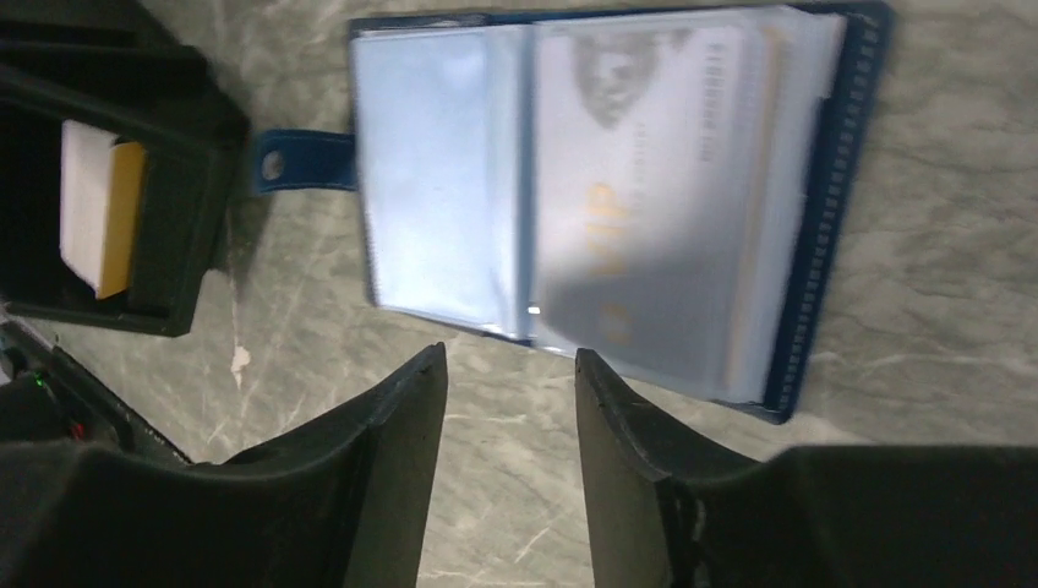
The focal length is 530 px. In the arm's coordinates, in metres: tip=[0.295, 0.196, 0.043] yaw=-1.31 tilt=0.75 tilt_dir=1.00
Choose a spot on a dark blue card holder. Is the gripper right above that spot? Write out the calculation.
Dark blue card holder: pixel (304, 158)
Where the gripper would land: (548, 330)
Error right in the picture ≈ -0.088 m
Error up in the picture ≈ 0.050 m
Picture right, in the arm's axes = (cos(yaw), sin(yaw)) = (cos(-1.31), sin(-1.31)) = (0.258, -0.966)
Picture up, in the arm's axes = (-sin(yaw), cos(yaw)) = (0.966, 0.258)
Move = error right * picture right + error up * picture up = -0.088 * (0.258, -0.966) + 0.050 * (0.966, 0.258) = (0.026, 0.098) m
Target = tip + move = (0.295, 0.196) + (0.026, 0.098) = (0.321, 0.294) m
Distance to move = sqrt(0.026^2 + 0.098^2) = 0.101 m
Lined up (within 0.02 m)? 0.101 >= 0.02, so no
